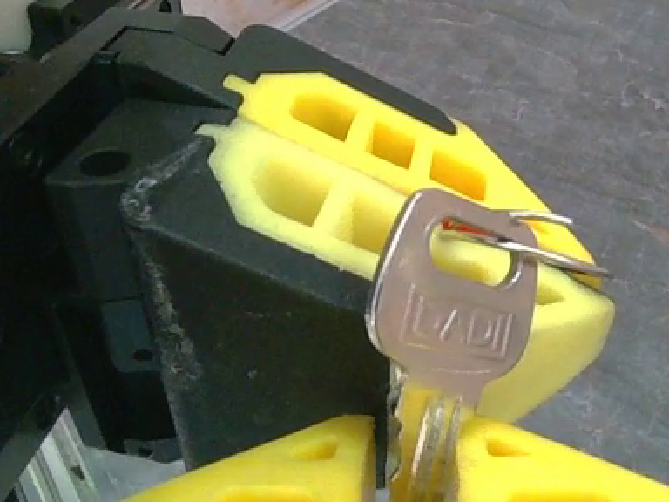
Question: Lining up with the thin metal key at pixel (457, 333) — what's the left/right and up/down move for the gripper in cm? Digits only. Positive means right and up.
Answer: (0.5, 2.3)

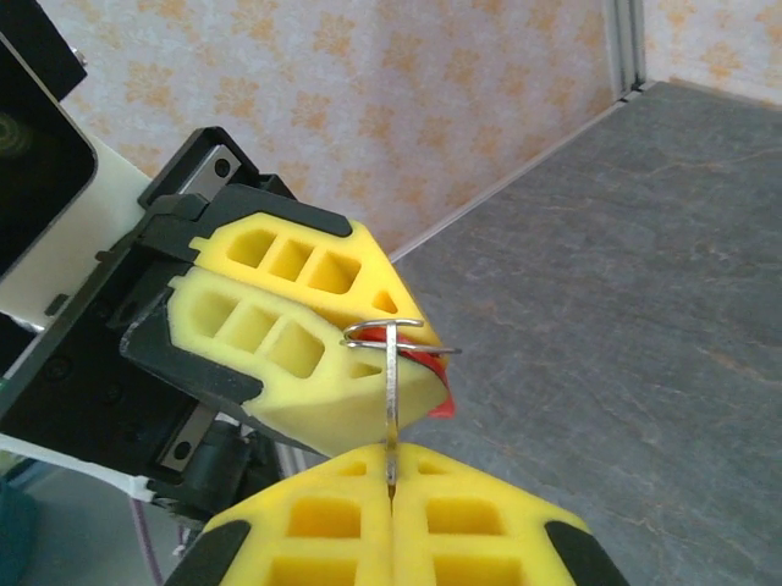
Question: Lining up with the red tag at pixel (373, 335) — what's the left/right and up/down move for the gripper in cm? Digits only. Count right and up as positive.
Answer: (-0.5, 1.9)

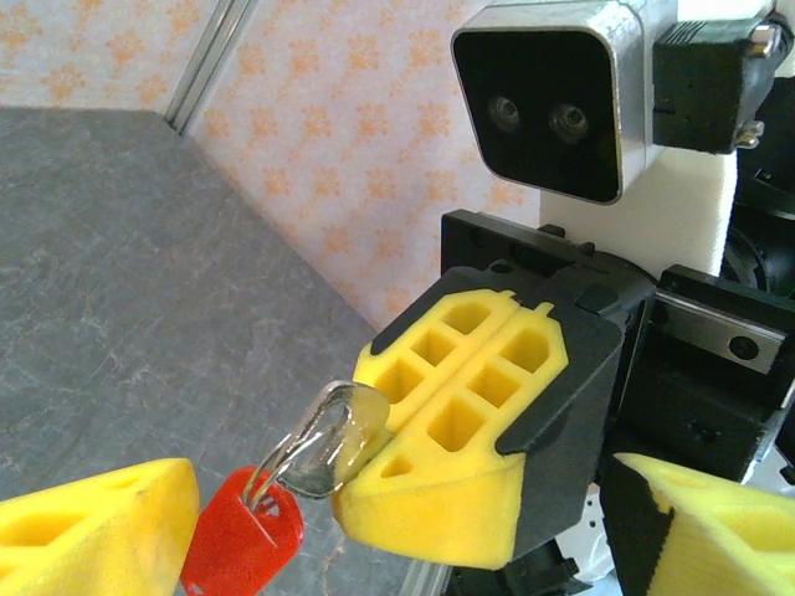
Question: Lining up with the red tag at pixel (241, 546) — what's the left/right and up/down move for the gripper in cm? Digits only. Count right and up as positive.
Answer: (-3.0, -1.2)

